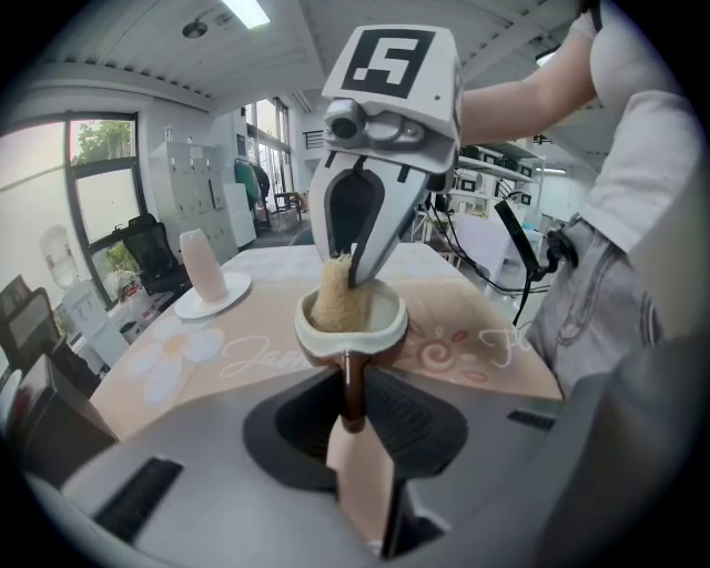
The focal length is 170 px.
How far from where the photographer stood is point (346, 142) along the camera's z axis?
0.104 metres

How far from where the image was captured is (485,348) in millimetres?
159

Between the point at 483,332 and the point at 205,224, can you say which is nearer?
the point at 483,332

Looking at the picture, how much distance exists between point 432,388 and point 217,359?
0.710ft

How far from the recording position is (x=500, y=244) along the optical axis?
3.551 feet

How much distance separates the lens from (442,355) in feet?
0.524

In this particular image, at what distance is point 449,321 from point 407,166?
0.629 ft

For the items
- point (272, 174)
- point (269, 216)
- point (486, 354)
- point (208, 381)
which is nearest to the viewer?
point (208, 381)

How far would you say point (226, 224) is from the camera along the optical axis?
198.0 cm

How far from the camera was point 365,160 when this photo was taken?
11.3cm

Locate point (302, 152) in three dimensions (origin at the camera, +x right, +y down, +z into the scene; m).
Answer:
(-1.494, -3.972, 4.199)

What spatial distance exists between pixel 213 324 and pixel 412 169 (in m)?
0.303

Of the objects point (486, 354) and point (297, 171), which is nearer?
point (486, 354)

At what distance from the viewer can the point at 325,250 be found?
13.9 cm

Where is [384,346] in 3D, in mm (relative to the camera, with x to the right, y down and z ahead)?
(22, 43, 108)

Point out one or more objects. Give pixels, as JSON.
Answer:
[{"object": "cup", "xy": [383, 324]}]

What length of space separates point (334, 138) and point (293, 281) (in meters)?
0.253

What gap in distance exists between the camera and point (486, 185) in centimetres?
194.2
